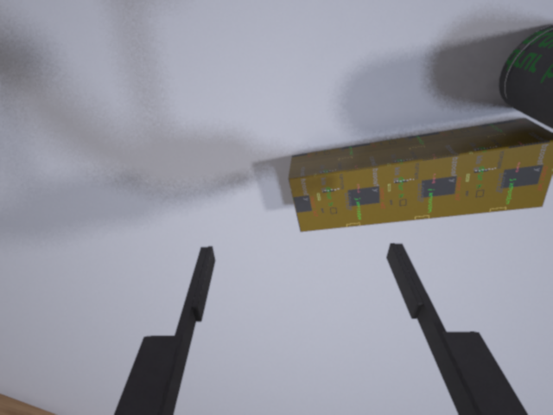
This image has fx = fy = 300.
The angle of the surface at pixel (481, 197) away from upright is 90°.
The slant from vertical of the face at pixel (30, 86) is 90°.
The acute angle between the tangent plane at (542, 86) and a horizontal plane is 90°.
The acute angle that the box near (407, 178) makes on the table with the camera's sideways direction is 13°.
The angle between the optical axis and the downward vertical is 35°.
